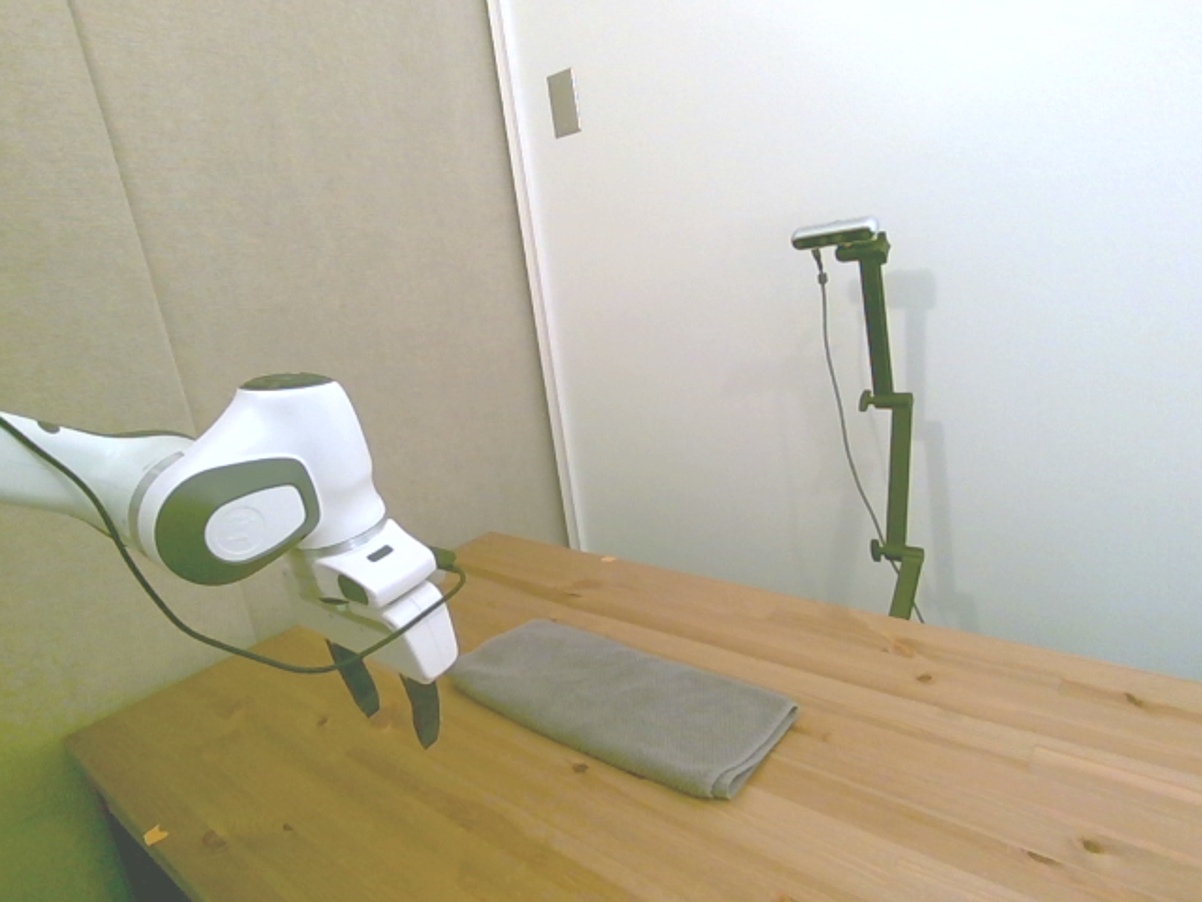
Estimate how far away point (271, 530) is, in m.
0.53
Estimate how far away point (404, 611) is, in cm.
58.5
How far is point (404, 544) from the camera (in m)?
0.62
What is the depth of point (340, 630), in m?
0.66
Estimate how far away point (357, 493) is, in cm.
59.5
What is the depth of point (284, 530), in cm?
53.4
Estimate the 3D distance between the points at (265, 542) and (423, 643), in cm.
14.6
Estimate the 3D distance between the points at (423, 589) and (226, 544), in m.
0.16
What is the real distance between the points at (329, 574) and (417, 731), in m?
0.18
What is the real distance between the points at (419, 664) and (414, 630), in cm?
3.0
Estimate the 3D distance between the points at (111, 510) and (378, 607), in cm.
20.8
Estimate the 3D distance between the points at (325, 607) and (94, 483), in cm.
20.8
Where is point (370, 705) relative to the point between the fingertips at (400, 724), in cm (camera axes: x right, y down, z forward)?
-3.5, -1.1, 1.9
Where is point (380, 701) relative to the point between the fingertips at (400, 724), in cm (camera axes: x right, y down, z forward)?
-2.8, -1.2, 2.8
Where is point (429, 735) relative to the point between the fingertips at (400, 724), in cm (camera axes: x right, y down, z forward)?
3.5, -0.3, -3.5
